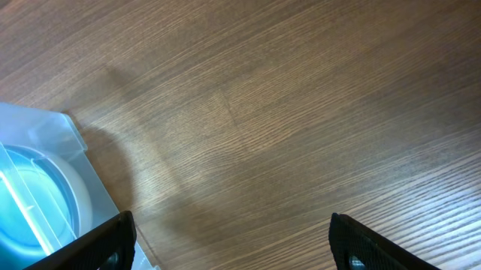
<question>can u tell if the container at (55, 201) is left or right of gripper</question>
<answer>left</answer>
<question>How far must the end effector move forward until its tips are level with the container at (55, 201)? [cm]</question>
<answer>15.3 centimetres</answer>
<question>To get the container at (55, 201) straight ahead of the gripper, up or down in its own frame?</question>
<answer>down</answer>
